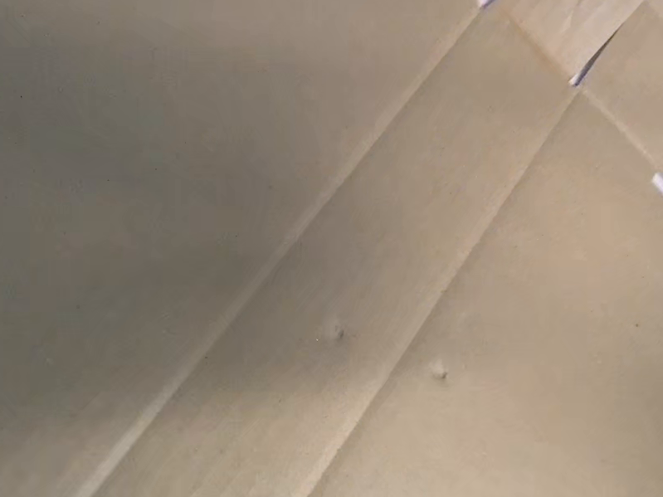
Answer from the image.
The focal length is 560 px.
Is the surface at 627,60 more distant from the camera than 20 inches? Answer: no
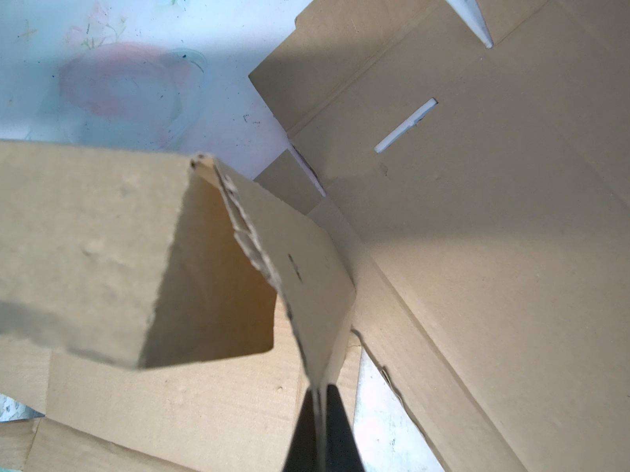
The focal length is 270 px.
Is the surface at 319,166 more distant from the camera than 4 inches? Answer: yes
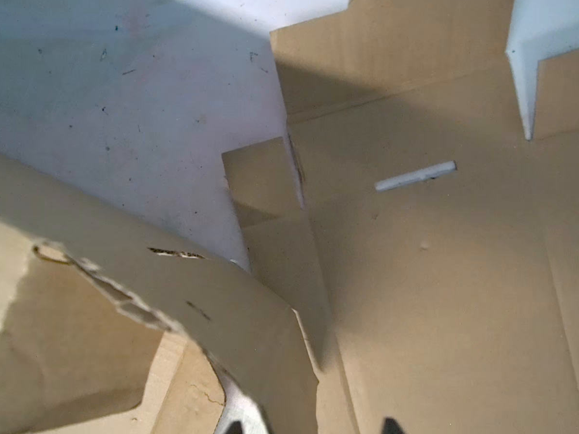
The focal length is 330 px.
Is the surface at 379,332 more distant from the camera than 20 inches? Answer: no
